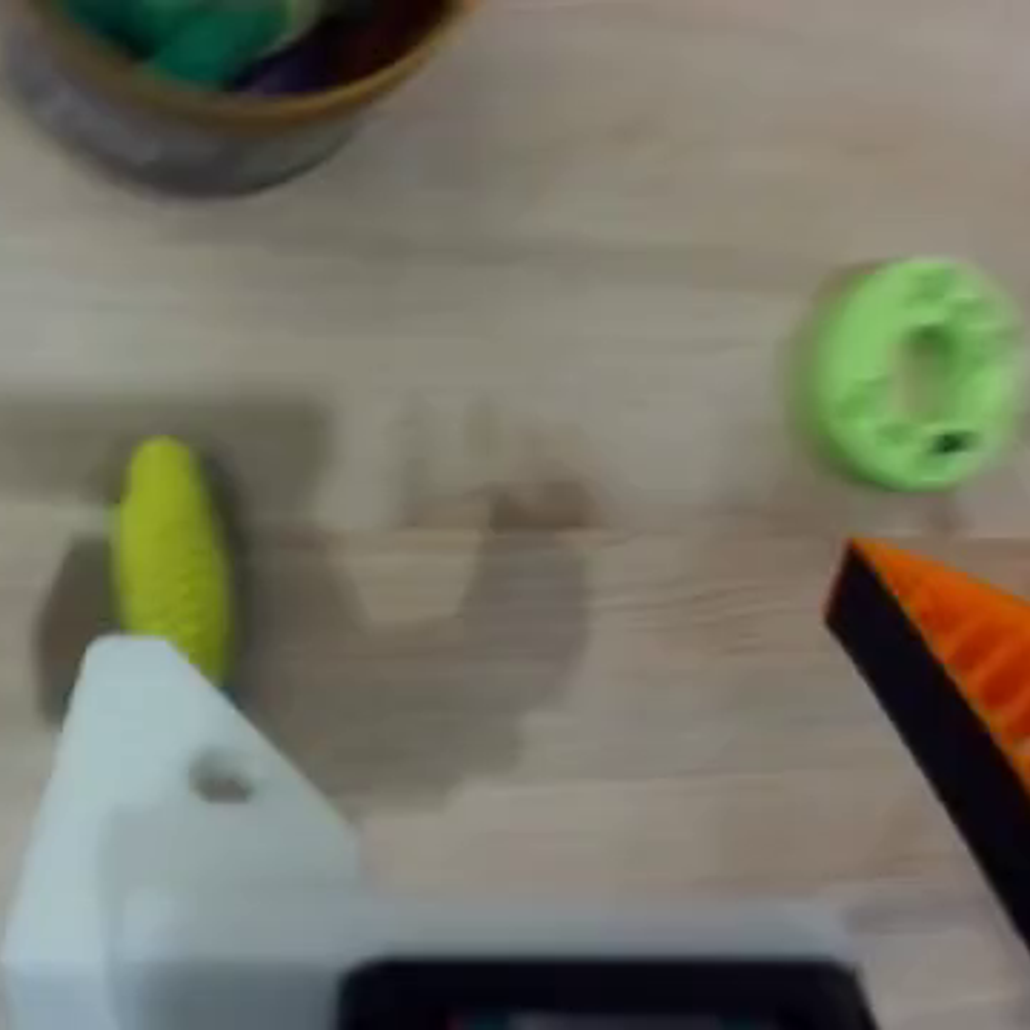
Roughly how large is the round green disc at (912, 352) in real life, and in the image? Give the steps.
Actual size: about 8.9 cm
Edge pixels: (912, 258), (912, 490)
Apparent size = 490 - 258 = 232 px
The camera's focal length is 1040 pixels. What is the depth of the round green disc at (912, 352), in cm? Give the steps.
Depth = focal length * actual size / apparent size = 1040 * 8.9 / 232 = 39.9 cm
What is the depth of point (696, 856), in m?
0.402
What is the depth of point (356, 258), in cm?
36.2
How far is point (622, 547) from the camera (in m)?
0.392
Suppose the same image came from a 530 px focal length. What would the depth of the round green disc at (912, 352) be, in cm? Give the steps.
Depth = focal length * actual size / apparent size = 530 * 8.9 / 232 = 20.3 cm
